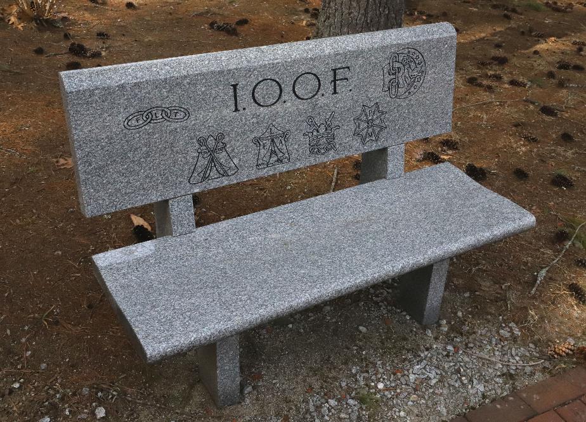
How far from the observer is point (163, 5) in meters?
7.14

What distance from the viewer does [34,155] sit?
13.8 feet

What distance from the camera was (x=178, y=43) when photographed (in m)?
6.12

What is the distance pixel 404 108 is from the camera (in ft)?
10.7

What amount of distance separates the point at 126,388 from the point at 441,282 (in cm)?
165

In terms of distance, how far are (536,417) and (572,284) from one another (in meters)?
1.08

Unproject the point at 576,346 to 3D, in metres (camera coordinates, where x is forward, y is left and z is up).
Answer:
(3.16, -1.51, -0.72)

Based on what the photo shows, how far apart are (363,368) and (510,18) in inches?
255

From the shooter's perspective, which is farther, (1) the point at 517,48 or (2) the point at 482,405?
(1) the point at 517,48

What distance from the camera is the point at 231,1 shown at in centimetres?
733

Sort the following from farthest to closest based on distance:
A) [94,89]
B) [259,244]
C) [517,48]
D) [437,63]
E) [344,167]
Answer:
[517,48], [344,167], [437,63], [259,244], [94,89]

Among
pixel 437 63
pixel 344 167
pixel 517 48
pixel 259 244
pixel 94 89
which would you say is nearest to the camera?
pixel 94 89

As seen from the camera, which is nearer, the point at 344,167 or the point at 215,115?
the point at 215,115

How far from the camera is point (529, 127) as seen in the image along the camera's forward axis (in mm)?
5230

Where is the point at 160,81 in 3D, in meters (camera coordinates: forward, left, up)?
(2.47, 0.55, 0.54)

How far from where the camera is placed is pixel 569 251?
12.5 ft

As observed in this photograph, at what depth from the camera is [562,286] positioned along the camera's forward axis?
3.54 m

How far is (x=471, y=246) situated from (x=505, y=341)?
682 millimetres

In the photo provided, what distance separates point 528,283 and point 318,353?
1416mm

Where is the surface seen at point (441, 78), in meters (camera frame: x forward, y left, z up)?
(3.30, -0.82, 0.74)

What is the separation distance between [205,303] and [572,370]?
1.93 m

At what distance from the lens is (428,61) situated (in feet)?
10.5
